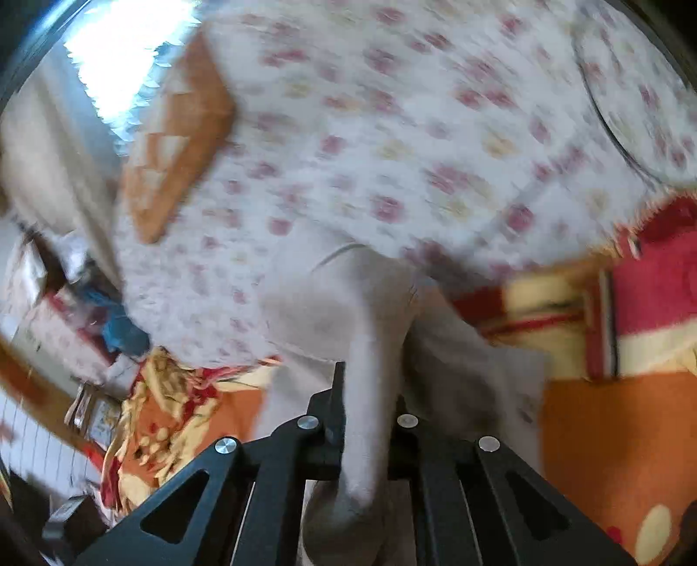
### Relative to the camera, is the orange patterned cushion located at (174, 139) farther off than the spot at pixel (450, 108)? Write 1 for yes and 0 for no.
1

